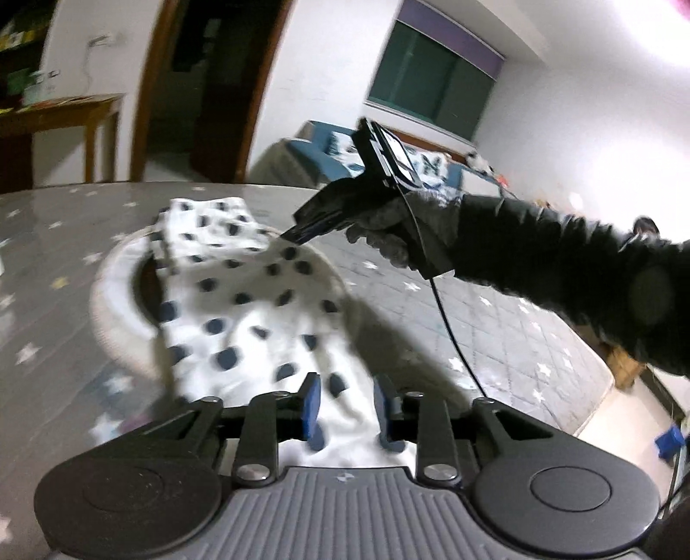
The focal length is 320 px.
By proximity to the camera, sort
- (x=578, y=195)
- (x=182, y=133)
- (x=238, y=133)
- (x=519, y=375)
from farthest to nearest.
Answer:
(x=182, y=133)
(x=578, y=195)
(x=238, y=133)
(x=519, y=375)

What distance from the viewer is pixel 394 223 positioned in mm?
329

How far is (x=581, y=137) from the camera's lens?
7.431ft

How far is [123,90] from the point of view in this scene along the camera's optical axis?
1336 mm

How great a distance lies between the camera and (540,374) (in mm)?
379

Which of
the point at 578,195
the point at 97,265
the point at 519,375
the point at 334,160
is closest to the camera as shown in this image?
the point at 97,265

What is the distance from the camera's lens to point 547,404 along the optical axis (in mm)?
331

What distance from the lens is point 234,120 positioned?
201.7 centimetres

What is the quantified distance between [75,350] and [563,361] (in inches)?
24.87

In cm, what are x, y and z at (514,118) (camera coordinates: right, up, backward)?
(195.5, 214.2, -290.9)

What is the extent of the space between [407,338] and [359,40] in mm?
2413

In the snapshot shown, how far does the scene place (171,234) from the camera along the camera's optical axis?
1.252 ft

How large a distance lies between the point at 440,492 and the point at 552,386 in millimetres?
417

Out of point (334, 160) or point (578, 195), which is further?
point (578, 195)

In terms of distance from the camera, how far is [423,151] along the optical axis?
2.423 metres

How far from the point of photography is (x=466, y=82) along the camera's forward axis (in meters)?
2.928

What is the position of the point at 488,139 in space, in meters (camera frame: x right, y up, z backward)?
(1.730, 1.972, -3.263)

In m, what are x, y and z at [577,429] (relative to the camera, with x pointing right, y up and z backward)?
(0.293, -0.162, -0.305)

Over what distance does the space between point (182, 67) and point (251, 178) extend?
2.340 m

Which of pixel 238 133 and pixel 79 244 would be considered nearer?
pixel 79 244

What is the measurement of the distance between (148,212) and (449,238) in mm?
441

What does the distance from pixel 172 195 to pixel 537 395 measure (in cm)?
65.7

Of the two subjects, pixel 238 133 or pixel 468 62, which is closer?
pixel 238 133
